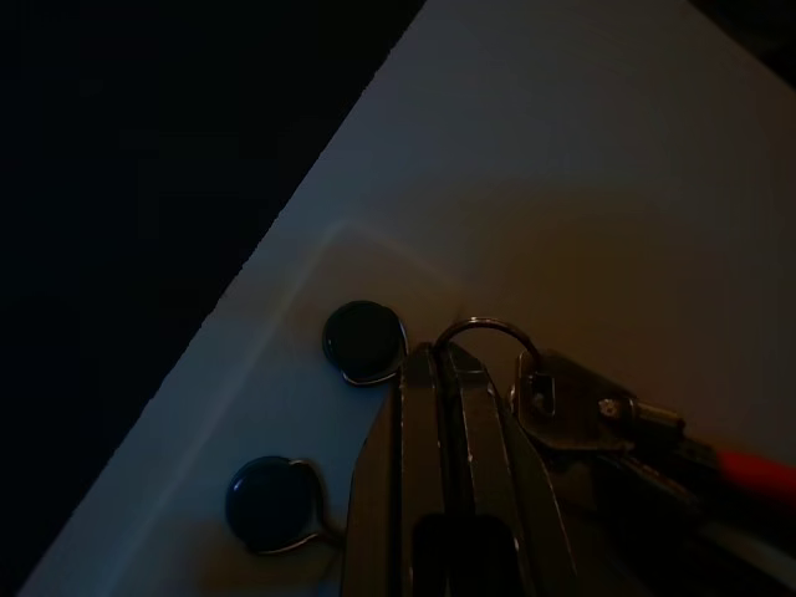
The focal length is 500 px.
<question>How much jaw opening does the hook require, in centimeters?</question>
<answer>2.0 cm</answer>
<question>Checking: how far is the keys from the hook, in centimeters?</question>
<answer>5.5 cm</answer>
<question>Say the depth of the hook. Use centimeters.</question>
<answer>12.0 cm</answer>
